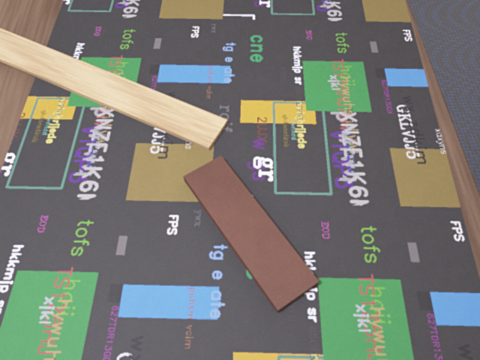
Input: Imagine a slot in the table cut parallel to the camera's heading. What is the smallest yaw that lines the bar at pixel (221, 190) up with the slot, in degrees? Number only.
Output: 34
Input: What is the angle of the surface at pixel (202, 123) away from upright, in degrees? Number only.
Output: 90
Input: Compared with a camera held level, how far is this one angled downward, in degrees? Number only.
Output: 59
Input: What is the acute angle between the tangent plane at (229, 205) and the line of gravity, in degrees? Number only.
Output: 90
